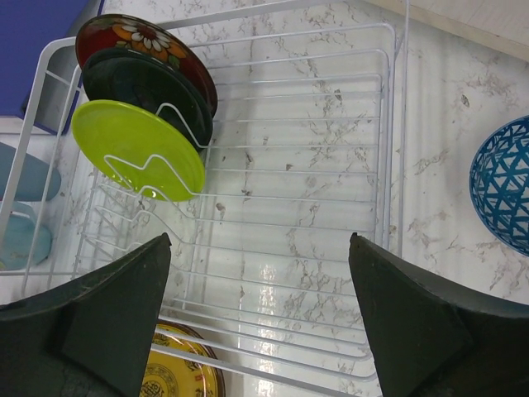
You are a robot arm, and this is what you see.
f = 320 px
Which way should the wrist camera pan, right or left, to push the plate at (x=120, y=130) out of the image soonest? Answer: Right
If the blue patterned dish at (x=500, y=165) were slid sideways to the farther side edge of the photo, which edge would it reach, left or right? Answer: Left
